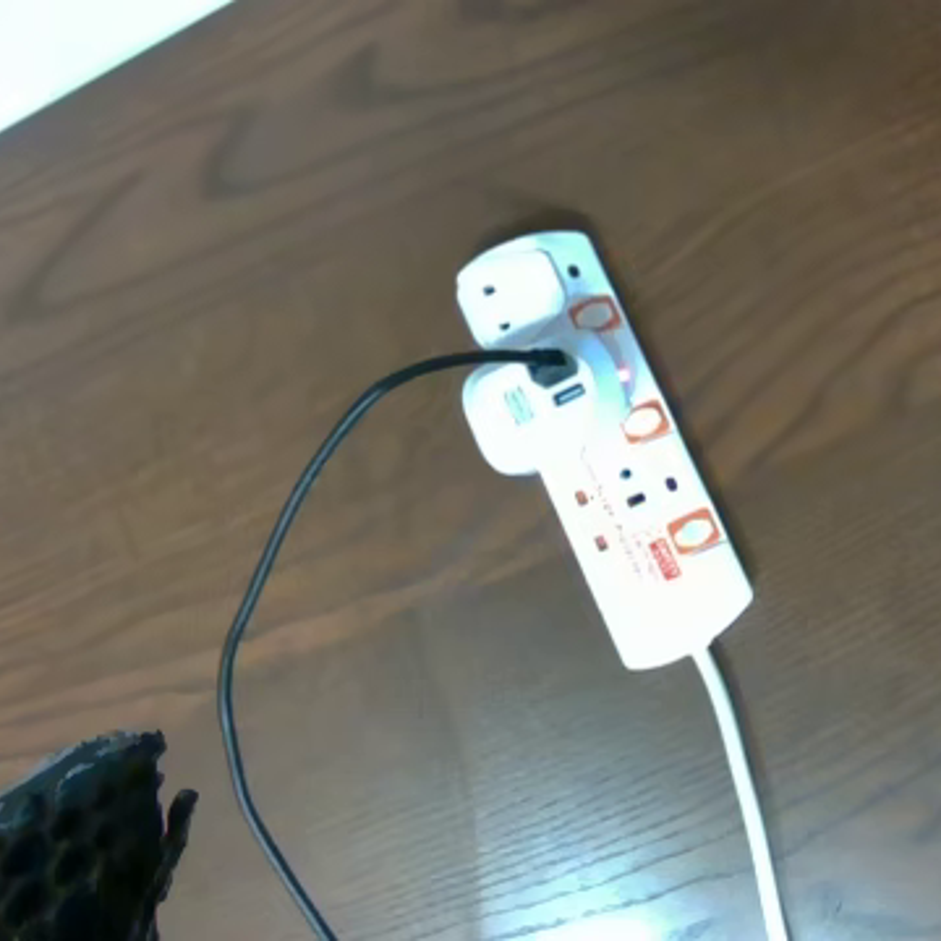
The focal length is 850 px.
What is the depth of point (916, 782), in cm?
37.9
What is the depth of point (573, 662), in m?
0.409
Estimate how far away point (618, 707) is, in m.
0.404
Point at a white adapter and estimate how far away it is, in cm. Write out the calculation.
Location: (571, 422)
Edge pixels: (491, 248), (681, 656)
Apparent size = sqrt((681 - 491)^2 + (656 - 248)^2) = 450 px
Actual size ≈ 20.8 cm
Distance from the camera = focal length * actual size / apparent size = 850 * 20.8 / 450 = 39.3 cm
